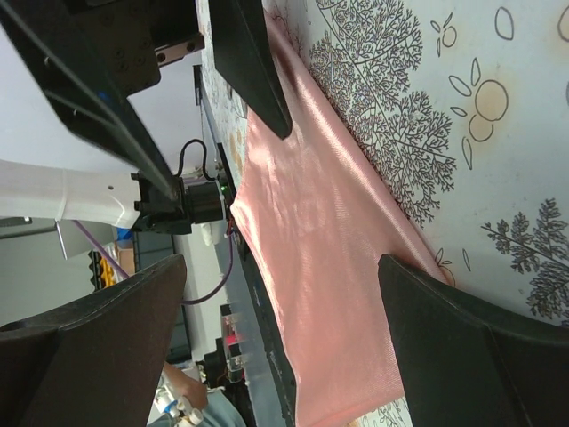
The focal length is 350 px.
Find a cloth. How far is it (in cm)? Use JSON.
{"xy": [316, 215], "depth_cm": 21.2}
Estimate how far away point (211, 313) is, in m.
2.419
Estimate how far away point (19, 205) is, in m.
0.386
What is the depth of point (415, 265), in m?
0.129
